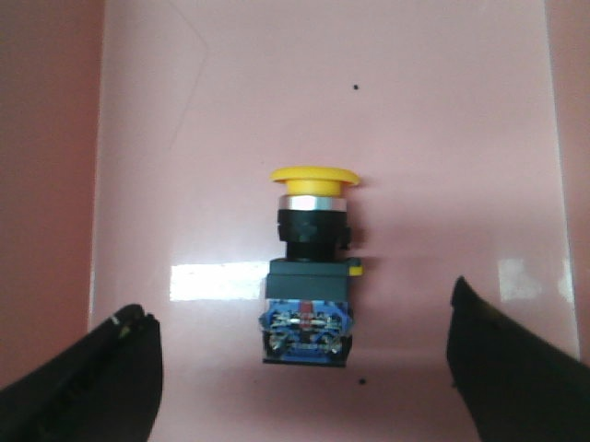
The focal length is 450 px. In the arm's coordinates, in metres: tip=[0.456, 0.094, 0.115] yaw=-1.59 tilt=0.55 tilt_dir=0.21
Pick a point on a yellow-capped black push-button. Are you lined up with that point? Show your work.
Yellow-capped black push-button: pixel (309, 267)
Where the gripper would land: (324, 319)
Offset right in the picture ~ -0.005 m
Offset up in the picture ~ 0.020 m
Picture right, in the arm's axes = (cos(yaw), sin(yaw)) = (cos(-1.59), sin(-1.59)) = (-0.019, -1.000)
Picture up, in the arm's axes = (-sin(yaw), cos(yaw)) = (1.000, -0.019)
Move = offset right * picture right + offset up * picture up = -0.005 * (-0.019, -1.000) + 0.020 * (1.000, -0.019) = (0.020, 0.005) m
Target = tip + move = (0.456, 0.094) + (0.020, 0.005) = (0.476, 0.099) m
Length of the move = sqrt(0.020**2 + 0.005**2) = 0.021 m
Lined up (within 0.02 m)? 0.021 >= 0.02, so no
